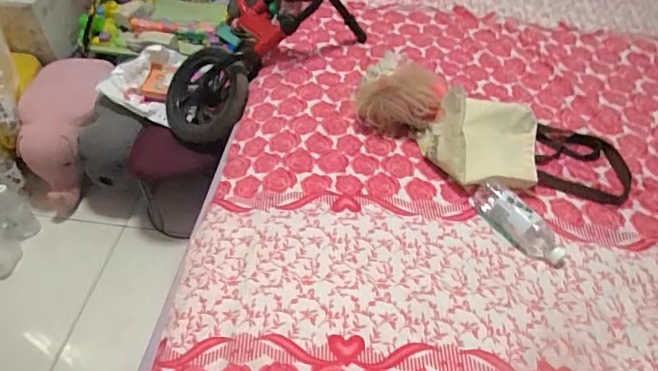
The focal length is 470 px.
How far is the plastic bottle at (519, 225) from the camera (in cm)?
83.9
